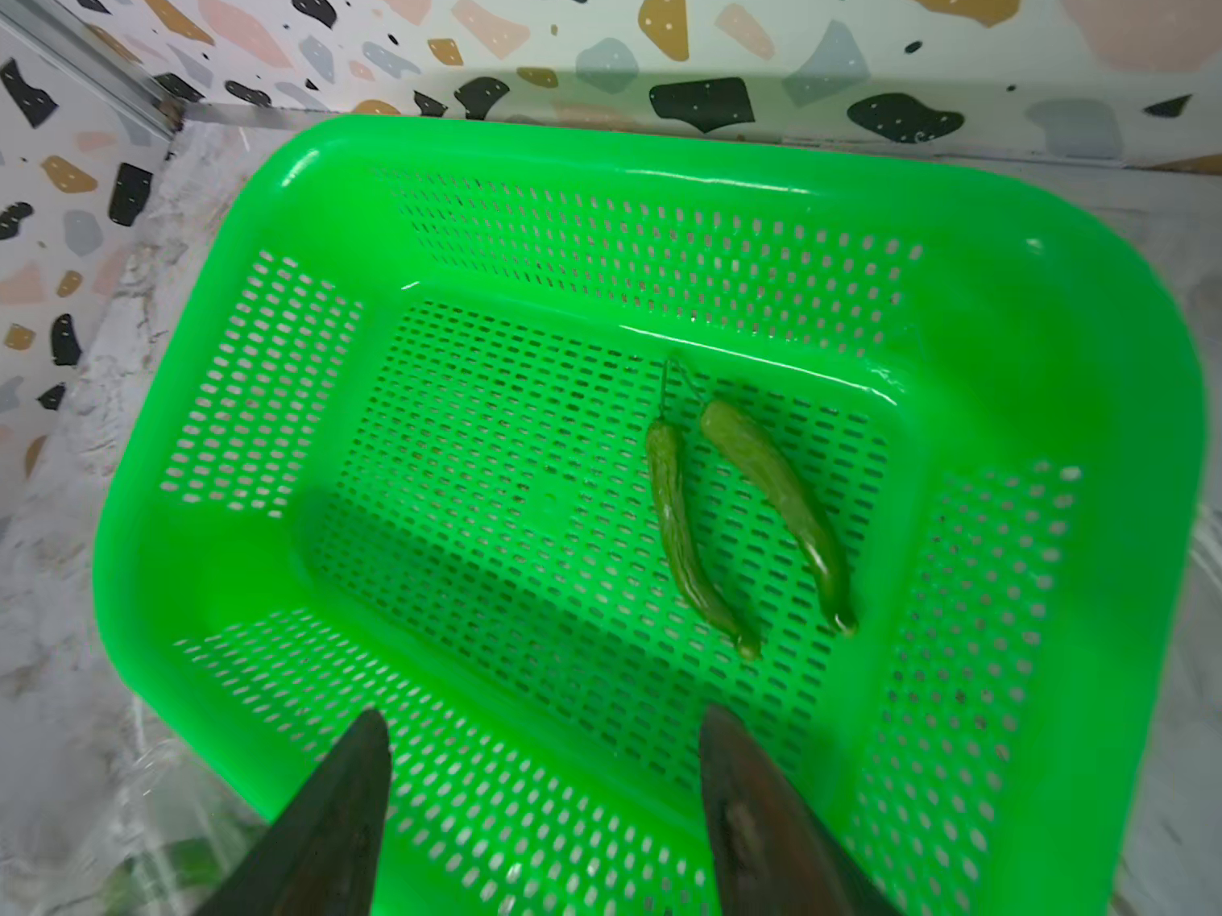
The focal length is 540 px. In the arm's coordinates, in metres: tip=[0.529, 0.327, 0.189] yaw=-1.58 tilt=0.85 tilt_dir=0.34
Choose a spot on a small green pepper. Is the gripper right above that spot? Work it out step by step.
Small green pepper: pixel (735, 434)
Where the gripper would land: (683, 669)
Offset right in the picture ≈ 0.032 m
Offset up in the picture ≈ 0.094 m
Picture right, in the arm's axes = (cos(yaw), sin(yaw)) = (cos(-1.58), sin(-1.58)) = (-0.009, -1.000)
Picture up, in the arm's axes = (-sin(yaw), cos(yaw)) = (1.000, -0.009)
Move = offset right × picture right + offset up × picture up = 0.032 × (-0.009, -1.000) + 0.094 × (1.000, -0.009) = (0.094, -0.033) m
Target = tip + move = (0.529, 0.327) + (0.094, -0.033) = (0.623, 0.294) m
Distance to move = √(0.094² + (-0.033)²) = 0.100 m
Lined up (within 0.02 m)? 0.100 ≥ 0.02, so no
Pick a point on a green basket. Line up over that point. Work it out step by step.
Green basket: pixel (381, 535)
Where the gripper would land: (683, 669)
Offset right in the picture ≈ -0.168 m
Offset up in the picture ≈ 0.062 m
Picture right, in the arm's axes = (cos(yaw), sin(yaw)) = (cos(-1.58), sin(-1.58)) = (-0.009, -1.000)
Picture up, in the arm's axes = (-sin(yaw), cos(yaw)) = (1.000, -0.009)
Move = offset right × picture right + offset up × picture up = -0.168 × (-0.009, -1.000) + 0.062 × (1.000, -0.009) = (0.064, 0.167) m
Target = tip + move = (0.529, 0.327) + (0.064, 0.167) = (0.593, 0.494) m
Distance to move = √(0.064² + 0.167²) = 0.179 m
Lined up before moving (within 0.02 m)? 0.179 ≥ 0.02, so no
